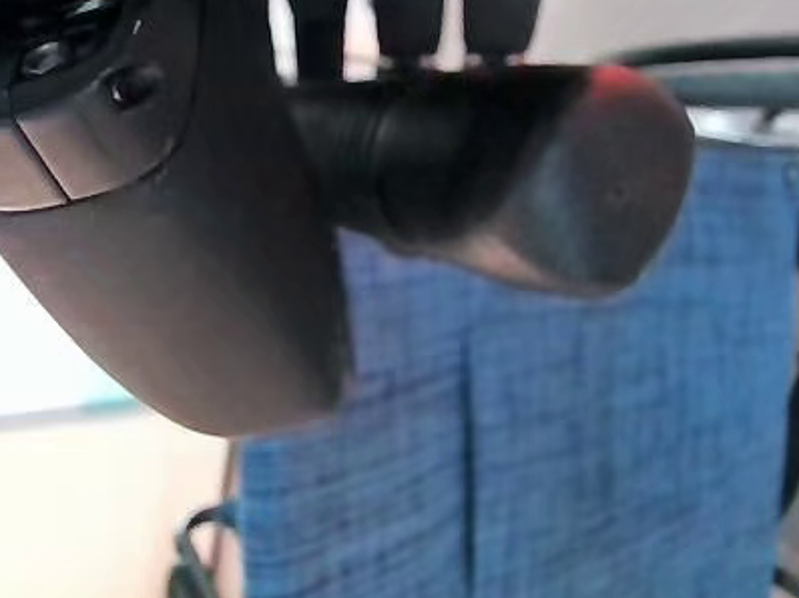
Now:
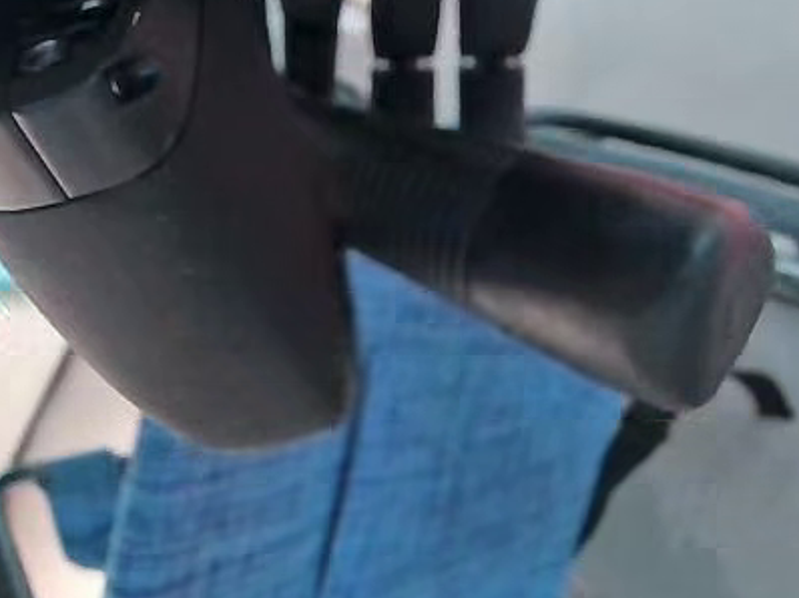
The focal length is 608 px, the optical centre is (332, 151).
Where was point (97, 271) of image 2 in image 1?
on the gripper
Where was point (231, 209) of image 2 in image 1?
on the gripper
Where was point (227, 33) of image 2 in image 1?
on the gripper
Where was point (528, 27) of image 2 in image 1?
on the gripper
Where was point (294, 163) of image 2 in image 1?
on the gripper
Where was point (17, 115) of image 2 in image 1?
on the gripper
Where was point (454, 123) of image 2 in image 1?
hidden
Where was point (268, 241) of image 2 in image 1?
on the gripper
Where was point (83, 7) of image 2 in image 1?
on the gripper
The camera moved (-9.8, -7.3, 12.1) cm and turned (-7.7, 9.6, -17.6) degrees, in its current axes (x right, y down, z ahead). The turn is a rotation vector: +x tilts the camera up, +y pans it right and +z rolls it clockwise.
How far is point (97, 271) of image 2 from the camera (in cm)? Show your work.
In image 1: it moves with the camera, so can't triangulate
Depth by eye ≈ 6.6 cm
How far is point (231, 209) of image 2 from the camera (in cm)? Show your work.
In image 1: it moves with the camera, so can't triangulate
Depth by eye ≈ 6.8 cm
